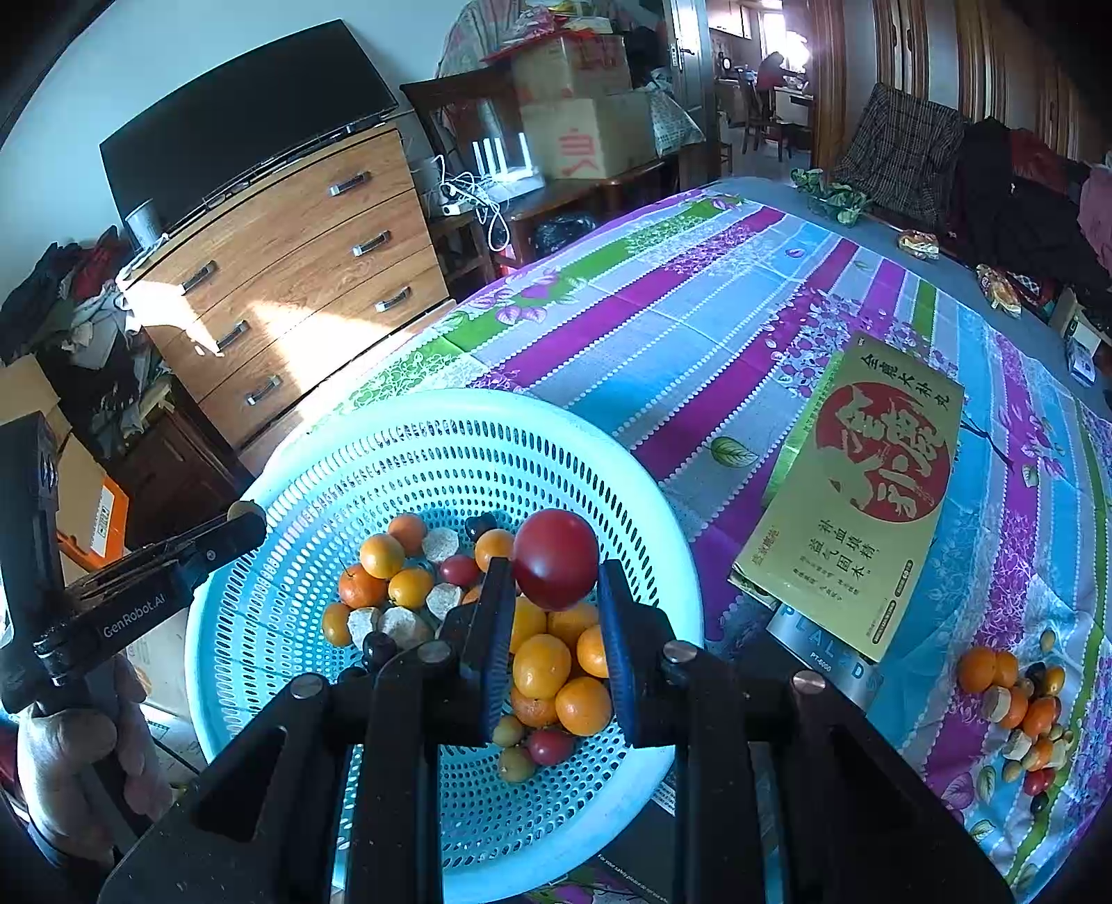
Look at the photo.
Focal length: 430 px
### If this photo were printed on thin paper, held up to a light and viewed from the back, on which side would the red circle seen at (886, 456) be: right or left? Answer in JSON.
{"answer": "left"}

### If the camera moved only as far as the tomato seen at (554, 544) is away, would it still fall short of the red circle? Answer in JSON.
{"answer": "yes"}

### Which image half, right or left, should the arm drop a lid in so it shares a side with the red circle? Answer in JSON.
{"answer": "right"}

